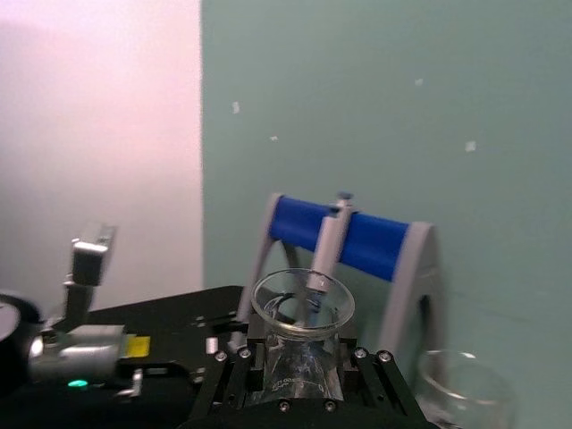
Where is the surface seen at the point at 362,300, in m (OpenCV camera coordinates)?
(0.130, 0.142, 0.581)

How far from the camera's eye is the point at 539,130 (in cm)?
35.6

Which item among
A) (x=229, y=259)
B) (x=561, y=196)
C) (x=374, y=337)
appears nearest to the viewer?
(x=561, y=196)

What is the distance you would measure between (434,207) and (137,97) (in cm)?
83.0

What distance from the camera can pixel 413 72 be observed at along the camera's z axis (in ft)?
1.54

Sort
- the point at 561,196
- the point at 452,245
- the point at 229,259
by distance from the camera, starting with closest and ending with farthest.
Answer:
the point at 561,196
the point at 452,245
the point at 229,259

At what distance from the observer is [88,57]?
0.87 metres

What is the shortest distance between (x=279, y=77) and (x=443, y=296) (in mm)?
521

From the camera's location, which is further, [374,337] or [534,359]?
[374,337]

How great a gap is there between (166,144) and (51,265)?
44.7cm

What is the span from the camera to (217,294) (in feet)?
2.68

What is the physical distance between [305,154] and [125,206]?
1.928 ft

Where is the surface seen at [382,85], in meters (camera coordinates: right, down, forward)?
(0.145, -0.189, 0.513)

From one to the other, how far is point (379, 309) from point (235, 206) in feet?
1.64

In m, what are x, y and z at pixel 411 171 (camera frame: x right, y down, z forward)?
(0.176, -0.060, 0.484)

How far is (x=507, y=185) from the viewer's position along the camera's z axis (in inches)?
15.14

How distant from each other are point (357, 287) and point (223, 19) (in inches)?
29.79

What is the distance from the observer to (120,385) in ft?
1.16

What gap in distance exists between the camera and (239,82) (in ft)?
2.82

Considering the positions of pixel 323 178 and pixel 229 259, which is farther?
pixel 229 259

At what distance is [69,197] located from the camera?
912mm

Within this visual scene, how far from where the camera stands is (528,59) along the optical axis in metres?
0.36

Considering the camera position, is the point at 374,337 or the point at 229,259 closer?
the point at 374,337
